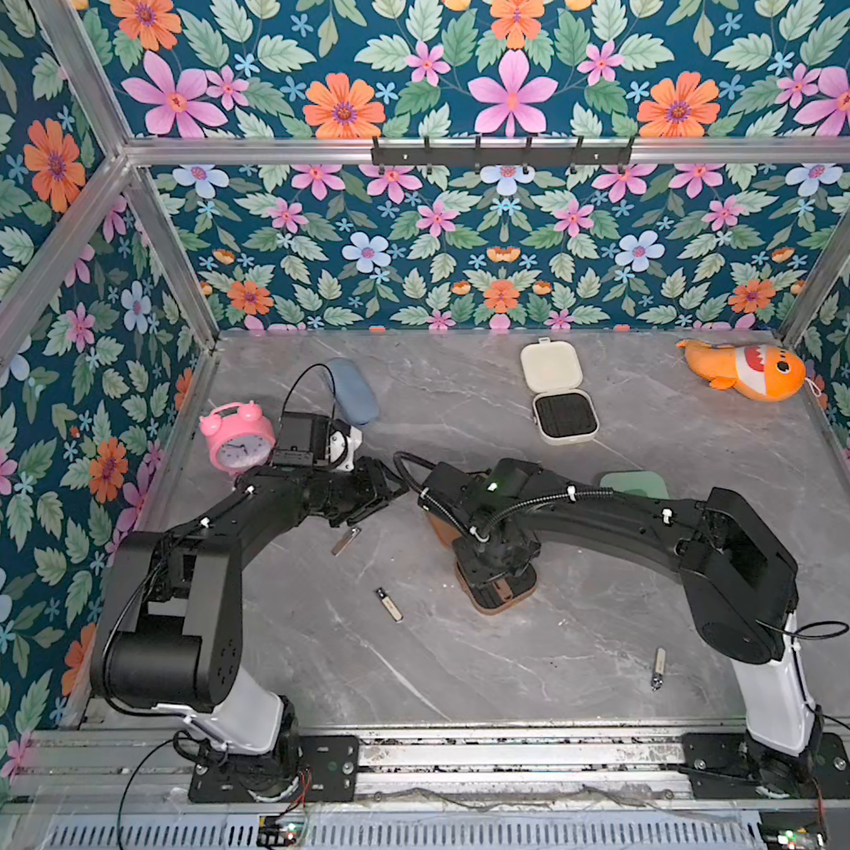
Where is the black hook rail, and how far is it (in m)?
(527, 156), 0.936 m
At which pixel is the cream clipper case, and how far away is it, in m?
(564, 413), 1.098 m
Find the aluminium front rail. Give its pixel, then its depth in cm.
(46, 768), 76.6 cm
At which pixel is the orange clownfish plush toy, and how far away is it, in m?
(758, 372), 1.060 m
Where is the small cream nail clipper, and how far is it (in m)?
(398, 613), 0.875 m
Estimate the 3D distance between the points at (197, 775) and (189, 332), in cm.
78.6
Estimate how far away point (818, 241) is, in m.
1.10
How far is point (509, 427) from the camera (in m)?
1.09
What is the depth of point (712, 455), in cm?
105.6
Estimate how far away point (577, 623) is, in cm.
87.3
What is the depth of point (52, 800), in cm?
73.4
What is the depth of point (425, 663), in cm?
84.2
